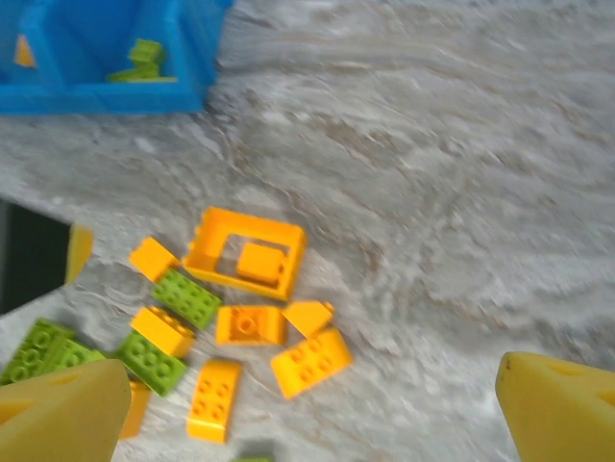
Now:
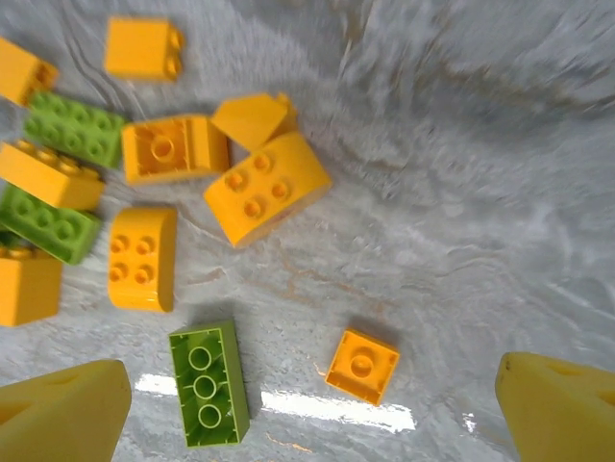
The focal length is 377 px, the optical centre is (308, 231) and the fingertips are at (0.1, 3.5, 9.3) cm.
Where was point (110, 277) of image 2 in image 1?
[193, 411]
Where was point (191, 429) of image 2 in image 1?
out of view
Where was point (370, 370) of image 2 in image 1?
out of view
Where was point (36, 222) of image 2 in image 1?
[143, 362]
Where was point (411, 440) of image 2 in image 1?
out of view
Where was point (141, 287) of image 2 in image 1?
[214, 421]
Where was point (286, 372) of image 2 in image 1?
out of view
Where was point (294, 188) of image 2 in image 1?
[332, 364]
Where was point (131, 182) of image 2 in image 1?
[218, 343]
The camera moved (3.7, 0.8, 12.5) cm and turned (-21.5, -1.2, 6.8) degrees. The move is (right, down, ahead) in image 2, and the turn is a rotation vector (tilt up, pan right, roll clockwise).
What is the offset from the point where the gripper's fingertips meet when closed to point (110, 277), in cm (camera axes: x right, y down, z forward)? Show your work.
In image 1: (193, 411)
Lens distortion: small
Without the rotation = (193, 411) rotated by (21.5, 1.2, -6.8) degrees = (225, 268)
Shift in x = 225 − 110 = 115 px
Pixels from centre = 225 − 308 = -83 px
Depth = (focal length × move right − pixels from centre × move ahead) / shift = (377 × 3.7 − (-83) × 12.5) / 115 = (1394.9 − (-1037.5)) / 115 = 2432.4 / 115 = 21.2 cm
Right of the camera = (x − centre x) × depth / focal length = (110 − 308) × 21.2 / 377 = -11.1 cm
Down from the camera = (y − centre y) × depth / focal length = (277 − 231) × 21.2 / 377 = 2.6 cm
From the fingertips = (right, down, depth) − fingertips = (-11.1, 2.6, 21.2) − (0.1, 3.5, 9.3) = (-11.2, -0.9, 11.9) cm
Between the fingers? no
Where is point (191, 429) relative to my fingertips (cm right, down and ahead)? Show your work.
In image 1: out of view, so can't triangulate
Estimated depth ≈ 20.7 cm
Right of the camera = (x − centre x) × depth / focal length = (191 − 308) × 20.7 / 377 = -6.4 cm
Down from the camera = (y − centre y) × depth / focal length = (429 − 231) × 20.7 / 377 = 10.9 cm
From the fingertips = (right, down, depth) − fingertips = (-6.4, 10.9, 20.7) − (0.1, 3.5, 9.3) = (-6.5, 7.4, 11.4) cm
Between the fingers? no
